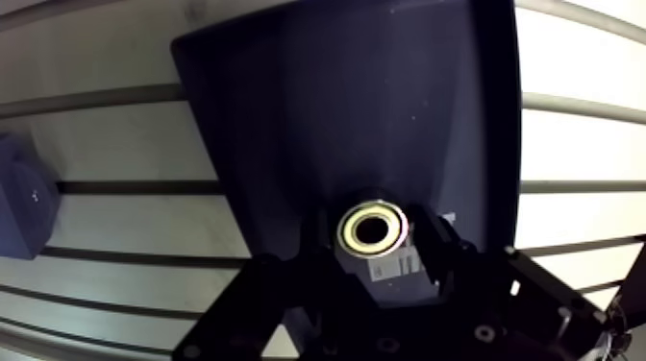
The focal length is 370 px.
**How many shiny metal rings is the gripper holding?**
The gripper is holding one shiny metal ring.

**Would the bearing located at (374, 228) be more than 40 centimetres from the camera in this shot?**
No

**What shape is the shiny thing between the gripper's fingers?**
It is round, like a ring with a hole in the middle.

**what is distance of the dark shallow tray located at (288, 116) to the camera
[cm] Round it. Write numbers in words.**
Sixteen centimetres

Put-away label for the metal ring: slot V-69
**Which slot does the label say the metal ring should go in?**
Slot V-69

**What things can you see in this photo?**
A metal ring, a dark bin or tray, a black gripper, a pale slatted surface, a white label and a bluish object at the left

